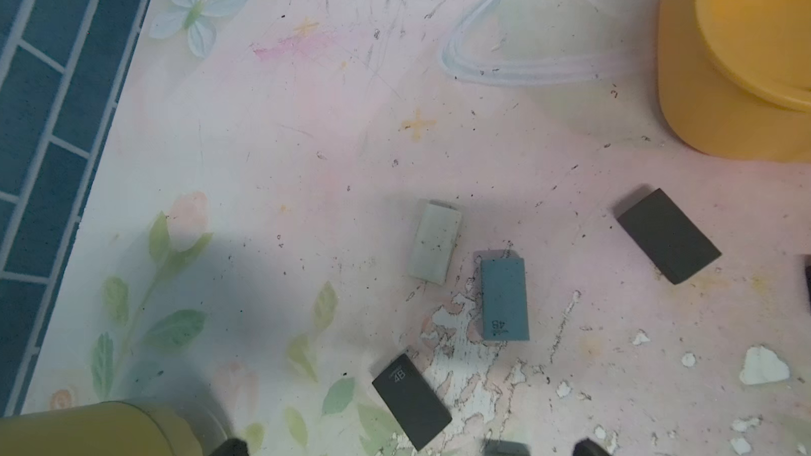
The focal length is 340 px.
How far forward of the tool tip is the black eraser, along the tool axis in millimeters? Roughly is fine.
Roughly 99mm

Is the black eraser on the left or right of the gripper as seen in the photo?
Right

